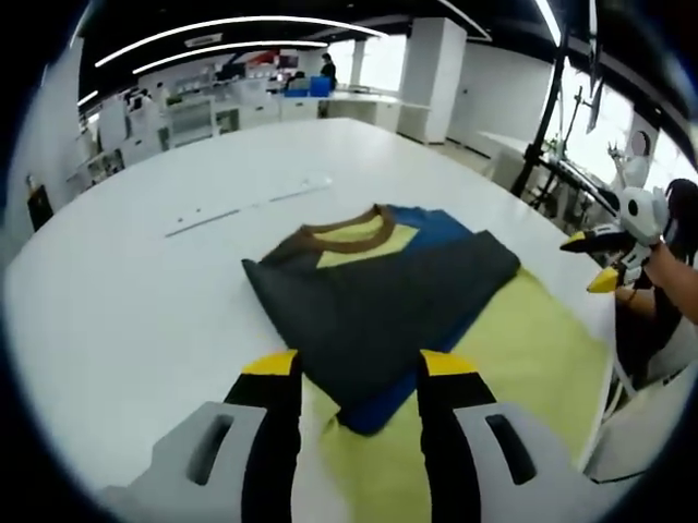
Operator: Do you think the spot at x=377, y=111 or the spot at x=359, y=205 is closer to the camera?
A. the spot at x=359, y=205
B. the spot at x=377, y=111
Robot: A
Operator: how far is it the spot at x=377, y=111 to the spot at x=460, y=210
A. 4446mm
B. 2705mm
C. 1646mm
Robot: B
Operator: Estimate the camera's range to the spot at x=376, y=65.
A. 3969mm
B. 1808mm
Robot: A
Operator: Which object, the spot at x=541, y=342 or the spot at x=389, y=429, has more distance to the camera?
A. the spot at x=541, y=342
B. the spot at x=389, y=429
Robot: A
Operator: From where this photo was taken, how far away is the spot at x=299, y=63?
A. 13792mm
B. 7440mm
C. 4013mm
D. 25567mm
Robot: C
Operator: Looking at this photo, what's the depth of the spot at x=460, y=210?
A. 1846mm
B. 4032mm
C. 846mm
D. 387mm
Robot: D
